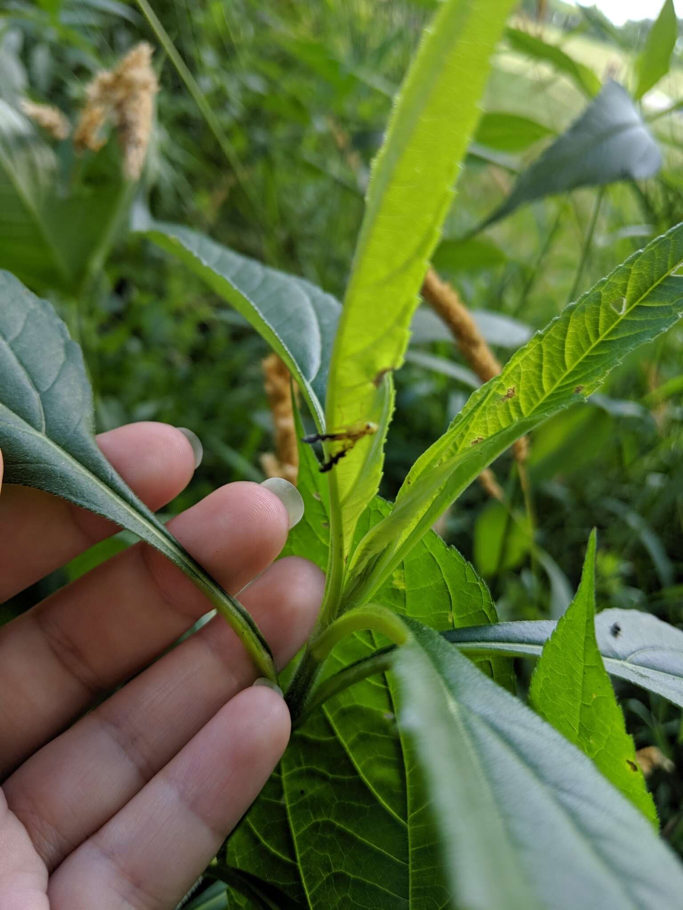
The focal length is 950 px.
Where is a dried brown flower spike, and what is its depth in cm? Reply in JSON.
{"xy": [121, 107], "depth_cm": 37.8}
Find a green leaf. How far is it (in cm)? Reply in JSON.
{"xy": [586, 694], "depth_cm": 20.8}
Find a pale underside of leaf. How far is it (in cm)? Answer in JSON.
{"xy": [589, 153], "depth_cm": 32.7}
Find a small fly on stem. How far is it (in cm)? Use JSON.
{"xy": [343, 438], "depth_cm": 19.2}
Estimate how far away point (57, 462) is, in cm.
24.4
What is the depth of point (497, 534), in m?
0.399
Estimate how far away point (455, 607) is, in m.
0.256
